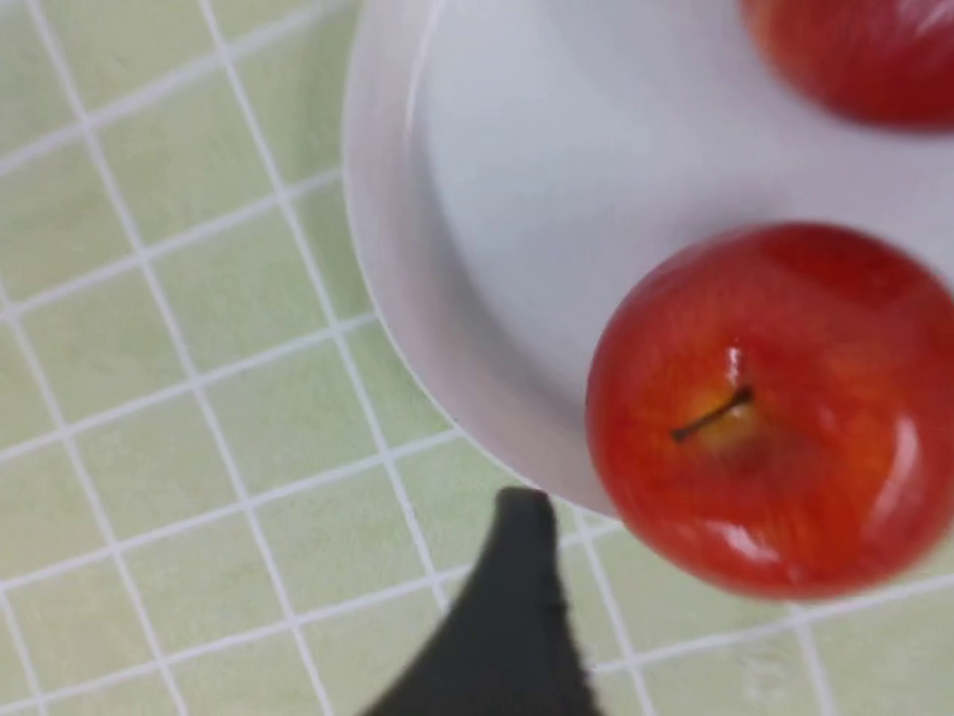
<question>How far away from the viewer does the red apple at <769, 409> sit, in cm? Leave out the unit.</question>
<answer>17.2</answer>
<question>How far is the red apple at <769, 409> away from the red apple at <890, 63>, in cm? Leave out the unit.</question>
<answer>6.7</answer>
